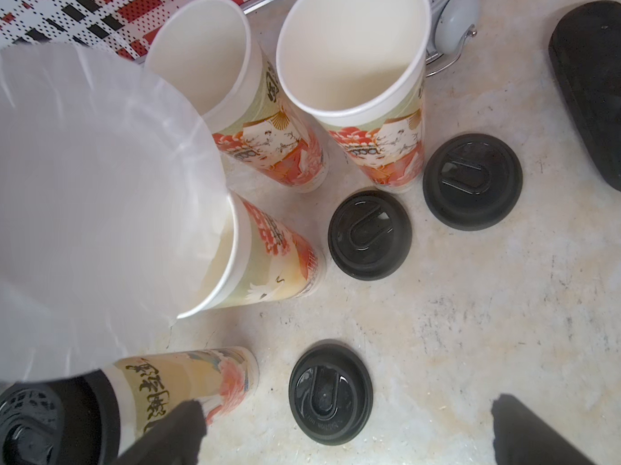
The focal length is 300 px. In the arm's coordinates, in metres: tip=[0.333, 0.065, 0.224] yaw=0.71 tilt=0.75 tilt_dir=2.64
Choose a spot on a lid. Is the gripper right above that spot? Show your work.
Lid: pixel (471, 179)
Where the gripper would land: (414, 360)
Error right in the picture: about 0.063 m
Error up in the picture: about 0.156 m
Picture right, in the arm's axes = (cos(yaw), sin(yaw)) = (cos(0.71), sin(0.71)) = (0.758, 0.652)
Picture up, in the arm's axes = (-sin(yaw), cos(yaw)) = (-0.652, 0.758)
Move = error right * picture right + error up * picture up = 0.063 * (0.758, 0.652) + 0.156 * (-0.652, 0.758) = (-0.054, 0.159) m
Target = tip + move = (0.333, 0.065) + (-0.054, 0.159) = (0.279, 0.224) m
Length of the move = sqrt((-0.054)^2 + 0.159^2) = 0.168 m
Lined up (within 0.02 m)? 0.168 >= 0.02, so no
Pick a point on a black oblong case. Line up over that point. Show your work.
Black oblong case: pixel (612, 80)
Where the gripper would land: (414, 360)
Error right in the picture: about 0.171 m
Error up in the picture: about 0.211 m
Picture right, in the arm's axes = (cos(yaw), sin(yaw)) = (cos(0.71), sin(0.71)) = (0.758, 0.652)
Picture up, in the arm's axes = (-sin(yaw), cos(yaw)) = (-0.652, 0.758)
Move = error right * picture right + error up * picture up = 0.171 * (0.758, 0.652) + 0.211 * (-0.652, 0.758) = (-0.008, 0.271) m
Target = tip + move = (0.333, 0.065) + (-0.008, 0.271) = (0.325, 0.336) m
Length of the move = sqrt((-0.008)^2 + 0.271^2) = 0.271 m
Lined up before moving (within 0.02 m)? 0.271 >= 0.02, so no
